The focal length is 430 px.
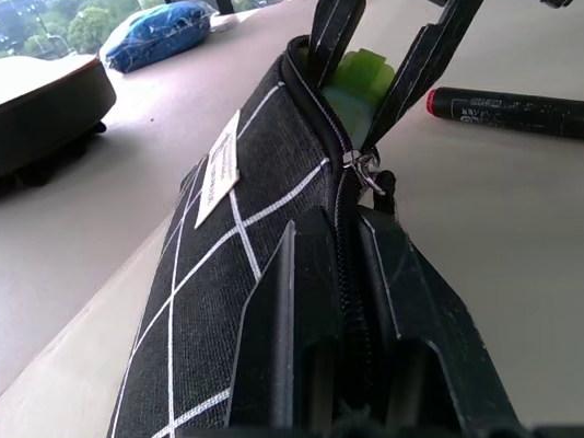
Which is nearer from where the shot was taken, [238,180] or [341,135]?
[341,135]

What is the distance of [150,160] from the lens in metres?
0.34

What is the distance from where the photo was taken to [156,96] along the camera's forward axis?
47.3cm

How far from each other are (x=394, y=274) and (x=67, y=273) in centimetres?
22.7

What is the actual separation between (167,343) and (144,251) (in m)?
0.12

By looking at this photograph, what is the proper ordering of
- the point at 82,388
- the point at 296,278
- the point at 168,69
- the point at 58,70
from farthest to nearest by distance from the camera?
the point at 168,69 → the point at 58,70 → the point at 82,388 → the point at 296,278

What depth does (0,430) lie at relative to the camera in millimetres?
174

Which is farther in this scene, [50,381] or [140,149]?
[140,149]

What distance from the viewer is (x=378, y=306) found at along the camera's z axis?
0.07 meters

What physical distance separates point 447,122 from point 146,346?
0.20 m

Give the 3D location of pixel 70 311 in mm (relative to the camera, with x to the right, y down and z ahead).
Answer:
(-110, 46, 219)

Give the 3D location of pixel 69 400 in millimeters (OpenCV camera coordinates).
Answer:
(-88, 72, 176)

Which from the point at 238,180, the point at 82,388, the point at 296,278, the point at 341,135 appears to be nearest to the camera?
the point at 296,278

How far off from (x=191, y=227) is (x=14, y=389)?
109mm

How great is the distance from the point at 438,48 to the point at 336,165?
74 mm

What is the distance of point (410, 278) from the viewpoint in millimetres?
70

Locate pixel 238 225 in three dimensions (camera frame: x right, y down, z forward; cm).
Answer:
(-1.6, 0.2, 13.4)

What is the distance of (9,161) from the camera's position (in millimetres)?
322

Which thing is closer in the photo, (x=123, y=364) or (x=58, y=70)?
(x=123, y=364)

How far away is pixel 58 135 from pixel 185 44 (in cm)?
32.4

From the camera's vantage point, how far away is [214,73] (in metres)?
0.48

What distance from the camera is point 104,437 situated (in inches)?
6.17

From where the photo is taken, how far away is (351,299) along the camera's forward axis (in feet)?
0.25
